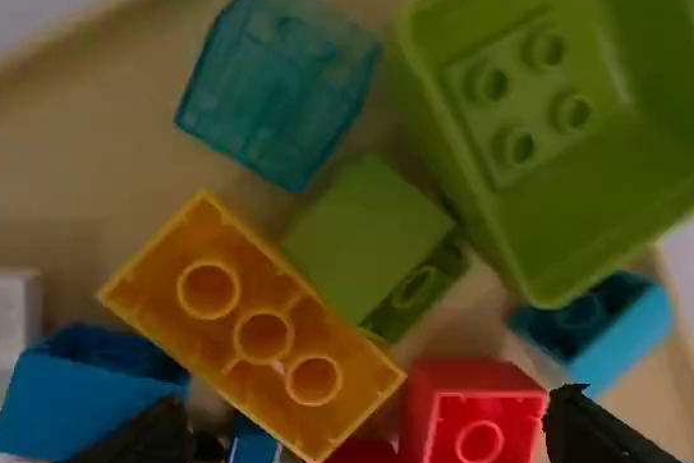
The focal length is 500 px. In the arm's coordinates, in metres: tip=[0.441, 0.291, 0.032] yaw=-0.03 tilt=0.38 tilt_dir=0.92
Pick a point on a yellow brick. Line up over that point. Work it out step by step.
Yellow brick: at (254, 326)
Where the gripper would land: (343, 362)
Gap right in the picture ≈ -0.020 m
Gap up in the picture ≈ 0.010 m
Picture right, in the arm's axes = (cos(yaw), sin(yaw)) = (cos(-0.03), sin(-0.03)) = (1.000, -0.030)
Picture up, in the arm's axes = (-sin(yaw), cos(yaw)) = (0.030, 1.000)
Move = gap right × picture right + gap up × picture up = -0.020 × (1.000, -0.030) + 0.010 × (0.030, 1.000) = (-0.020, 0.011) m
Goal = tip + move = (0.441, 0.291) + (-0.020, 0.011) = (0.421, 0.302) m
Length of the move = √((-0.020)² + 0.011²) = 0.023 m
Lined up before the move (within 0.02 m)? 0.023 ≥ 0.02, so no
